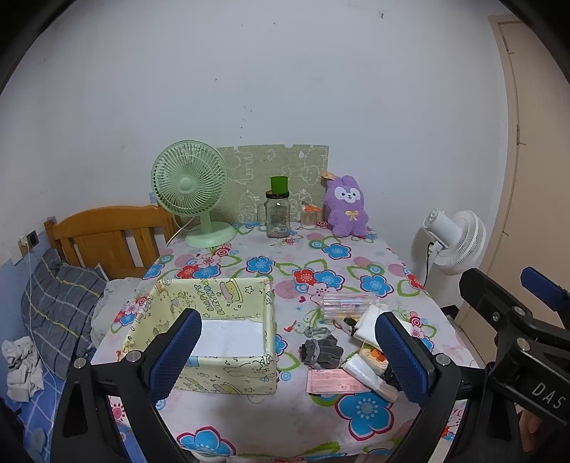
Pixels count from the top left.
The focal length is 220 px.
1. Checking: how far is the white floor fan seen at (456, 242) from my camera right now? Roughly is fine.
67 cm
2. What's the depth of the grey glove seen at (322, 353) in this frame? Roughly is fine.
29 cm
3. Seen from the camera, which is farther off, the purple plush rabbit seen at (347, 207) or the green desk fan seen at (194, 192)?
the purple plush rabbit
